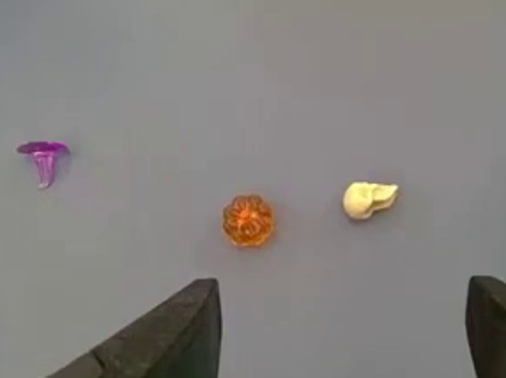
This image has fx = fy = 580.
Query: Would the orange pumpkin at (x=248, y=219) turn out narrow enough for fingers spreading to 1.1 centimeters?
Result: no
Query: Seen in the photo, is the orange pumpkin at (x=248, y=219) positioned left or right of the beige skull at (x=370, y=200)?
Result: left
